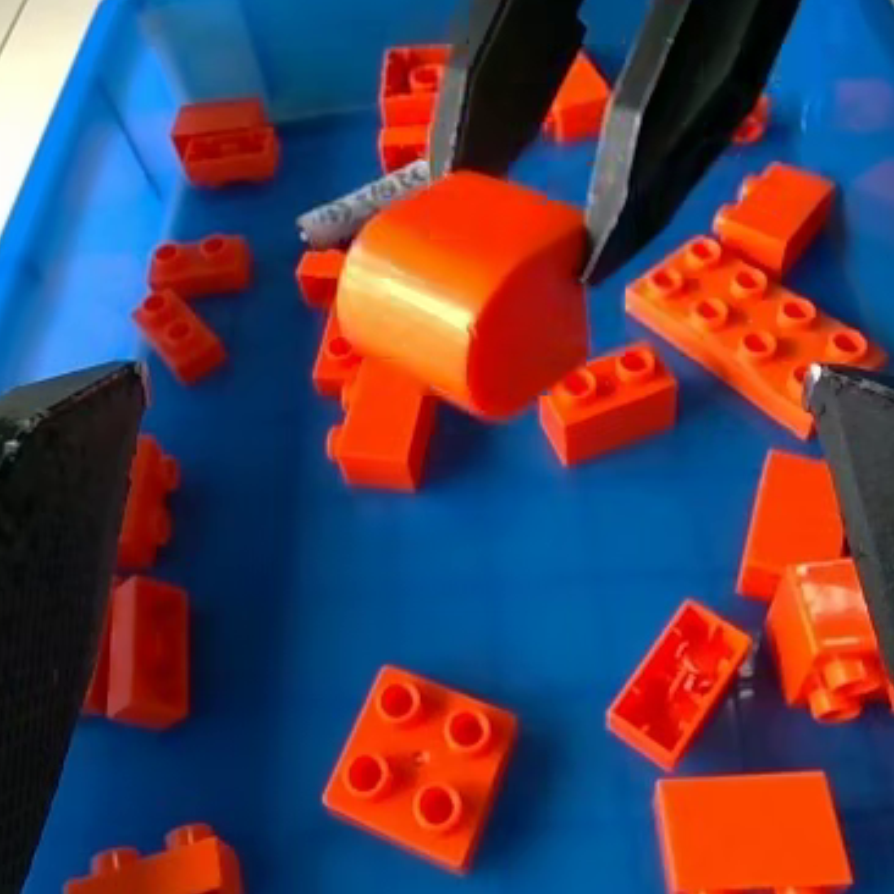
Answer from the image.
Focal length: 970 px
- Width of the orange brick near [421, 768] please. (Unit: mm) Leave out the unit.
= 30
- What's nearer the camera in this picture, the silver-grey battery near [328, 225] or the orange brick near [421, 768]?
= orange brick
